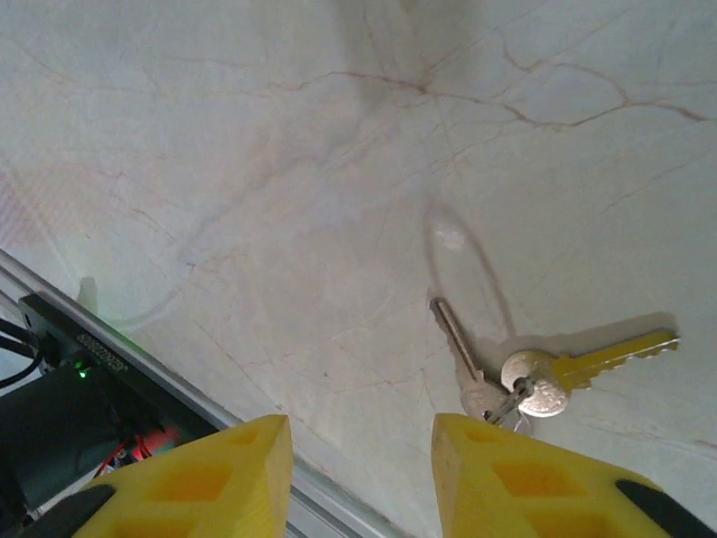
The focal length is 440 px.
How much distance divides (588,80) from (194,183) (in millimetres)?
126

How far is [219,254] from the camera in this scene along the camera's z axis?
0.164m

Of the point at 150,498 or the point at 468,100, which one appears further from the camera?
the point at 468,100

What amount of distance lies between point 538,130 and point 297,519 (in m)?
0.197

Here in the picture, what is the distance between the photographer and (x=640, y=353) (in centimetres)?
9.1

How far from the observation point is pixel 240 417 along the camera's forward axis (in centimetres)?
20.1

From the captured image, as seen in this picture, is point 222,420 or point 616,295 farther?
point 222,420

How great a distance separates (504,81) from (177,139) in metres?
0.113

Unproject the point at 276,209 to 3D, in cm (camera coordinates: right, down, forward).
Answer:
(-2.4, -1.9, 13.8)

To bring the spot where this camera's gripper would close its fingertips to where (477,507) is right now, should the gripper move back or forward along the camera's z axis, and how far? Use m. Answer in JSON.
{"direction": "back", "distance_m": 0.032}

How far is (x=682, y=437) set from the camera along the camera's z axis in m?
0.093

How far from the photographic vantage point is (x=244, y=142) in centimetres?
13.5

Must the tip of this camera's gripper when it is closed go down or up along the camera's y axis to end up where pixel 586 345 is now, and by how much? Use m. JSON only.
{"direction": "up", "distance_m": 0.018}

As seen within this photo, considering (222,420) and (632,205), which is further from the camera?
(222,420)

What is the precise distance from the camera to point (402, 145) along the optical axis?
4.16 inches

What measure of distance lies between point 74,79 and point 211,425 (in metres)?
0.167

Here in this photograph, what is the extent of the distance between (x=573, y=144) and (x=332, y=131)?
5.8 centimetres

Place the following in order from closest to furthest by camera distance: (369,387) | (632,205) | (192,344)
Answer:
(632,205) → (369,387) → (192,344)

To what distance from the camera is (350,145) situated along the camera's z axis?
114mm

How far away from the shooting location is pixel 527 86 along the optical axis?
86 mm

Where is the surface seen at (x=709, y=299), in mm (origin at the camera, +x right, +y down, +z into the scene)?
(67, 5, 81)

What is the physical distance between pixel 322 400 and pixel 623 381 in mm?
99

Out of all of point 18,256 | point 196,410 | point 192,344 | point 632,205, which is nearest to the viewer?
point 632,205

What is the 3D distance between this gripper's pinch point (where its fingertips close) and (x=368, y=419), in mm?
59

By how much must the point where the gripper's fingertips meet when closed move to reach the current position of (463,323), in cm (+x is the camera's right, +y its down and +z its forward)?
(2.7, -2.1, 2.2)

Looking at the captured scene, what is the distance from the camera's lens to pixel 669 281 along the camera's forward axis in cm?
8.4

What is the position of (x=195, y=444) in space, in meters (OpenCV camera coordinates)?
(-0.028, 0.031, 0.077)
